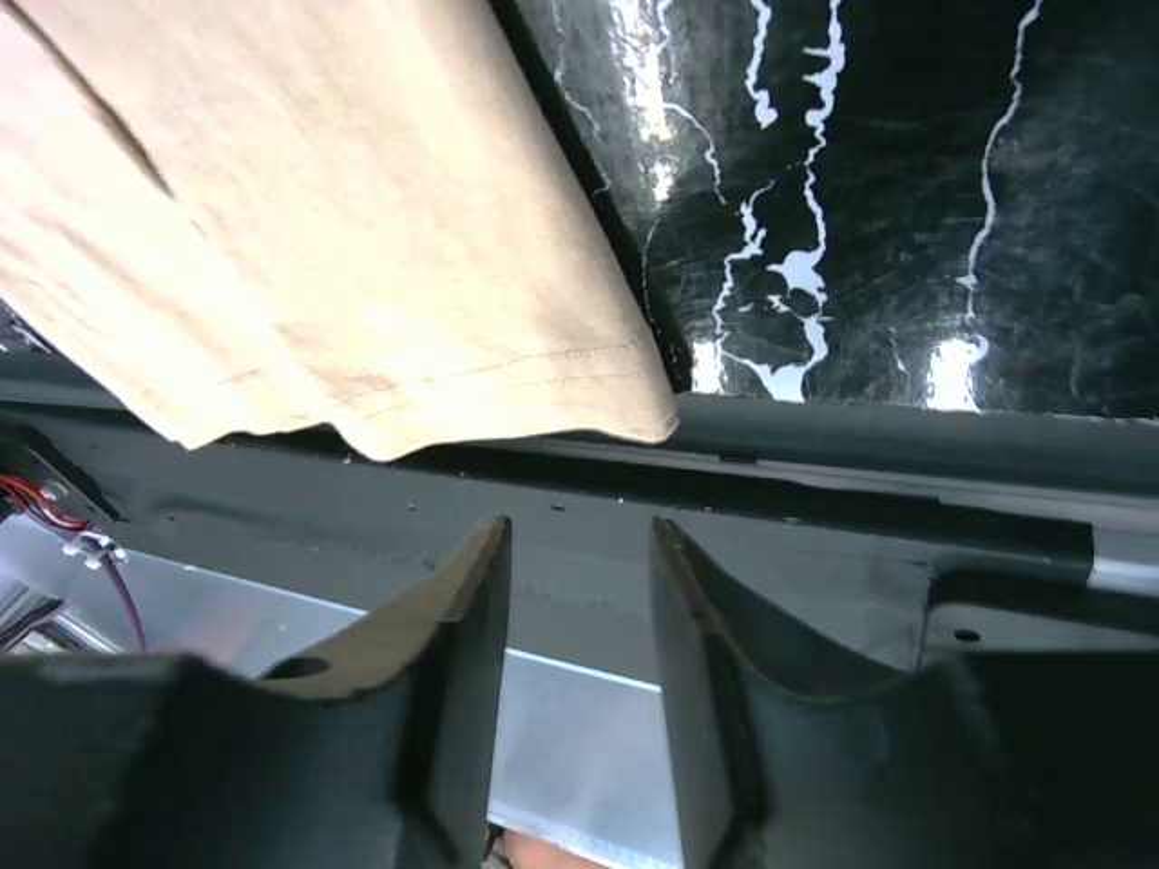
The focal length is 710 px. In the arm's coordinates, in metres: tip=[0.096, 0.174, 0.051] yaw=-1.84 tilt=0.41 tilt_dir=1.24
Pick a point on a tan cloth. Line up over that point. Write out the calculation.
Tan cloth: pixel (364, 248)
Spot straight below the gripper: (635, 426)
Error right in the image ≈ -0.067 m
Error up in the image ≈ 0.033 m
Image right, in the arm's axes = (cos(yaw), sin(yaw)) = (cos(-1.84), sin(-1.84)) = (-0.266, -0.964)
Image up, in the arm's axes = (-sin(yaw), cos(yaw)) = (0.964, -0.266)
Move = error right * image right + error up * image up = -0.067 * (-0.266, -0.964) + 0.033 * (0.964, -0.266) = (0.050, 0.056) m
New position = tip + move = (0.096, 0.174) + (0.050, 0.056) = (0.146, 0.230) m
Distance to move = sqrt(0.050^2 + 0.056^2) = 0.075 m
Already lined up (within 0.02 m)? 0.075 >= 0.02, so no
